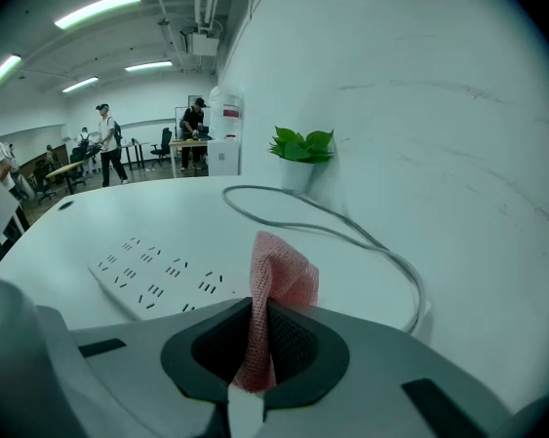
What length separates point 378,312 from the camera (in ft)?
0.462

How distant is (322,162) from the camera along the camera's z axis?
365 millimetres

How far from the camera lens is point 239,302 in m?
0.093

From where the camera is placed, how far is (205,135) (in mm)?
3412

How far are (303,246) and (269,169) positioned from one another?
23.38 inches

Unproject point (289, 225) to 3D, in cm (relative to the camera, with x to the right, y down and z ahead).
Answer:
(2.8, 1.2, 28.2)

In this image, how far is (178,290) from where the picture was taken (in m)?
0.110

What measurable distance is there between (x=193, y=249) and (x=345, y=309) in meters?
0.213

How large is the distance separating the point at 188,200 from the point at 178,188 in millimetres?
104

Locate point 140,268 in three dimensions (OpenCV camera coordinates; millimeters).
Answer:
(-142, 52, 118)

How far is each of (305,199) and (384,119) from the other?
10.29 inches

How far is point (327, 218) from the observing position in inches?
13.06

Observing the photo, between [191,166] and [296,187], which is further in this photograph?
[191,166]

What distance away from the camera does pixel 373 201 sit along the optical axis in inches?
10.71

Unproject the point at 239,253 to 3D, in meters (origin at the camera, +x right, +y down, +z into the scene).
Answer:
(-0.049, 0.049, 0.200)

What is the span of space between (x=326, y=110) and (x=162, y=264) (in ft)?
1.604

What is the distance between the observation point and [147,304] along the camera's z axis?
9.0 centimetres

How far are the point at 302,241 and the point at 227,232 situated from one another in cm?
12.8

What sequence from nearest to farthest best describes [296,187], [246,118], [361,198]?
[361,198] → [296,187] → [246,118]

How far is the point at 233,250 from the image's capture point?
0.668 ft

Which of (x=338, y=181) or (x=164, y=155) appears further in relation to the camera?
(x=164, y=155)

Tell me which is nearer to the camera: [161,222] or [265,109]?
[161,222]

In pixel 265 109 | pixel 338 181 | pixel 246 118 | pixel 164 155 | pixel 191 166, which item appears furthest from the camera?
pixel 164 155
